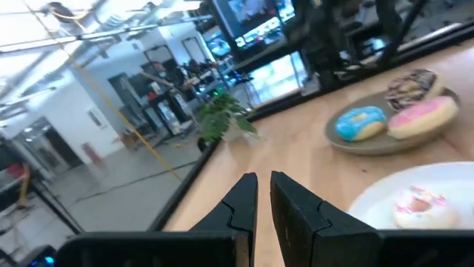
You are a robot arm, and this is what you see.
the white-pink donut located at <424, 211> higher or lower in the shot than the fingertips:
Lower.
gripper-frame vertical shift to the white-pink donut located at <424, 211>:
3.6 in down.
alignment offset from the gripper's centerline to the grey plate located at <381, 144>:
8.1 in to the right / 3.2 in down.
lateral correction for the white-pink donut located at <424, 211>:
Right.
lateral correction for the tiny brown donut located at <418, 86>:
11.0 in to the right.
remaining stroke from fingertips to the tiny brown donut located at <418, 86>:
11.5 in.
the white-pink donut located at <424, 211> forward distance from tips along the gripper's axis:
3.7 in.
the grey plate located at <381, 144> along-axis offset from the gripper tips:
9.4 in.
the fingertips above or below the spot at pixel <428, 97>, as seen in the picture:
Below.
